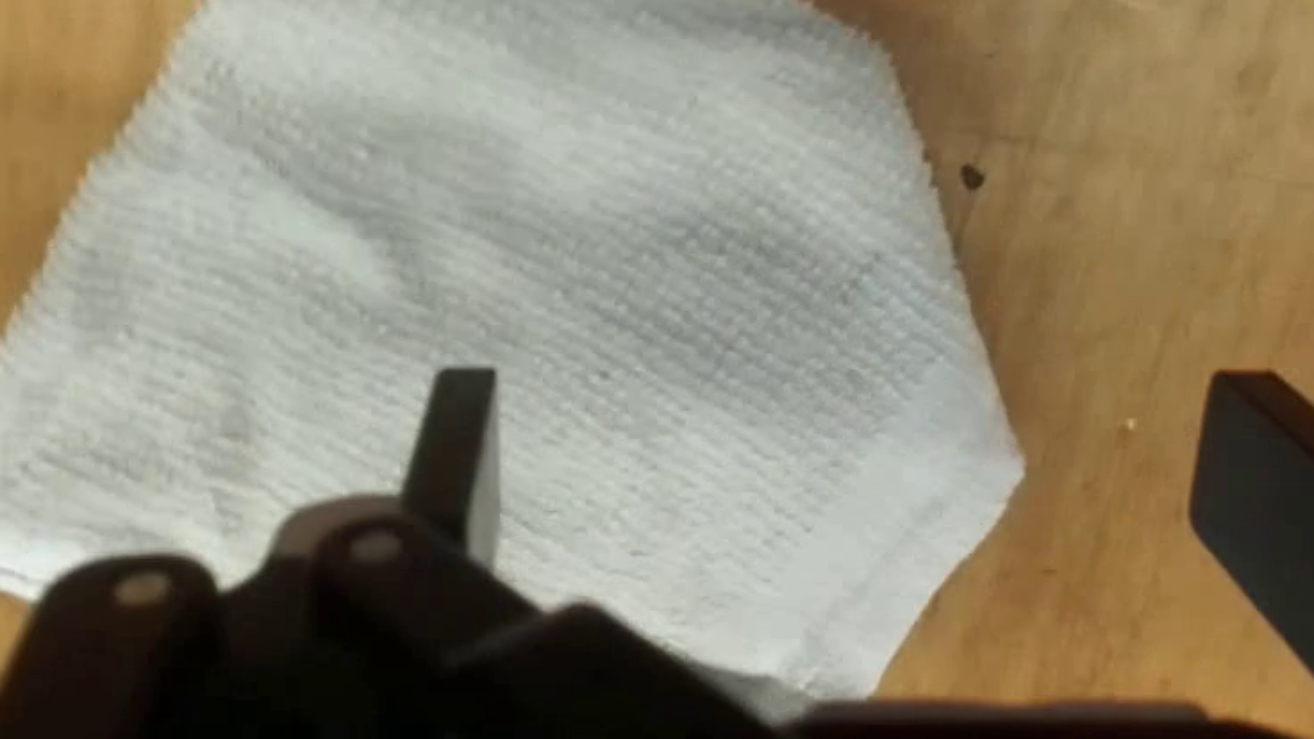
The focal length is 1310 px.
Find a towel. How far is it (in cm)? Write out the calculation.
Location: (531, 174)
Edges: (129, 120), (908, 633)
Apparent span = sqrt((908 - 129)^2 + (633 - 120)^2) = 933 px
Actual span: about 21.8 cm
Depth = focal length * actual span / apparent span = 1310 * 21.8 / 933 = 30.6 cm
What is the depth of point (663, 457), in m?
0.299
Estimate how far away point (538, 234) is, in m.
0.291
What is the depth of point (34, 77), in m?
0.292
